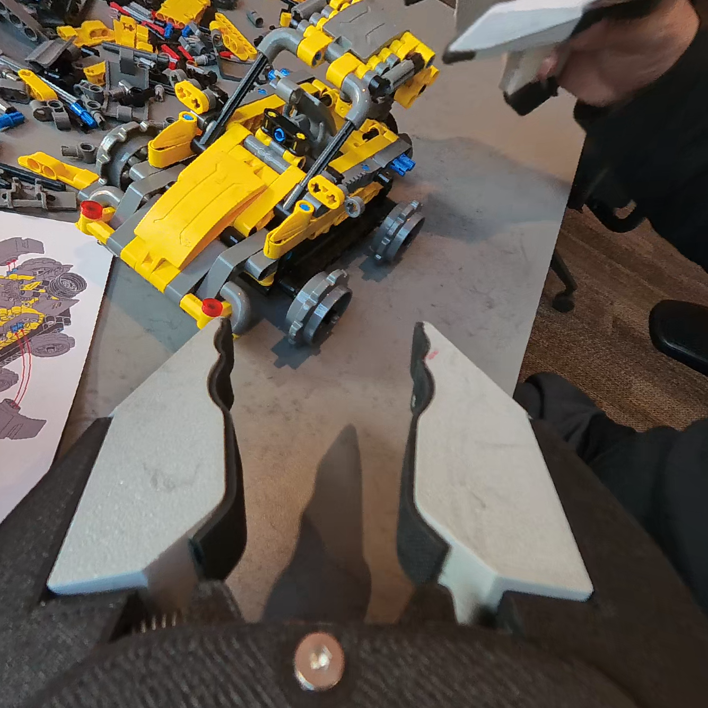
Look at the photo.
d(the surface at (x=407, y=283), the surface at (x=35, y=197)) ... 19.1 cm
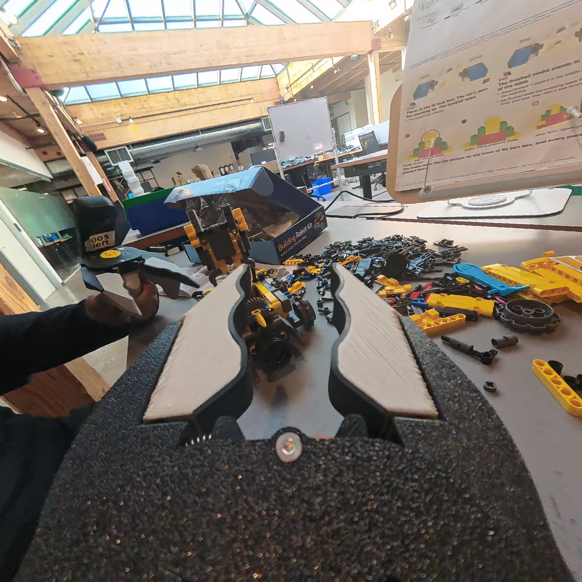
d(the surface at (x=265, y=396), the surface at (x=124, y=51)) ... 628.7 cm
